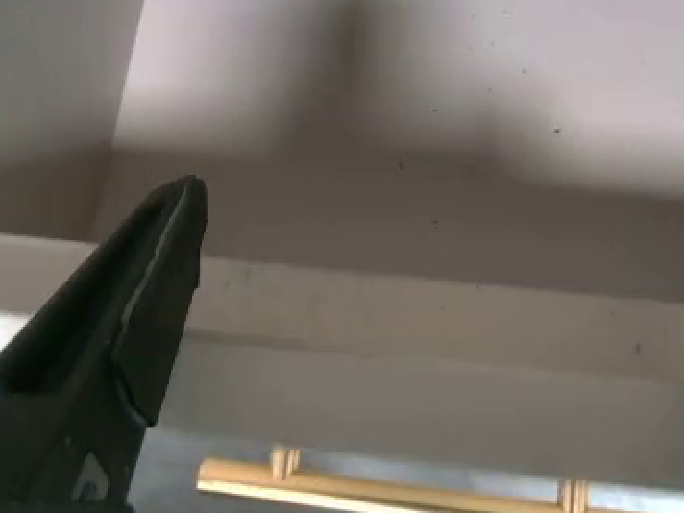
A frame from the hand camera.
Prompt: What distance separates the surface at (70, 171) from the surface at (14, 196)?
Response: Approx. 37 millimeters.

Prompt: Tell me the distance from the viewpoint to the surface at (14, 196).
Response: Approx. 257 millimeters.

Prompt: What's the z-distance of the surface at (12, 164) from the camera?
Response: Approx. 254 millimeters.

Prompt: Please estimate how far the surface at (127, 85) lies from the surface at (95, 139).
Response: Approx. 41 millimeters.

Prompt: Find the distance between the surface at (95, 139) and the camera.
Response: Approx. 306 millimeters.

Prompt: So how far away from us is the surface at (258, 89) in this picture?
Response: Approx. 327 millimeters.

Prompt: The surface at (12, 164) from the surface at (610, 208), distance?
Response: Approx. 262 millimeters.

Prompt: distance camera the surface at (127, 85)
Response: Approx. 330 millimeters.

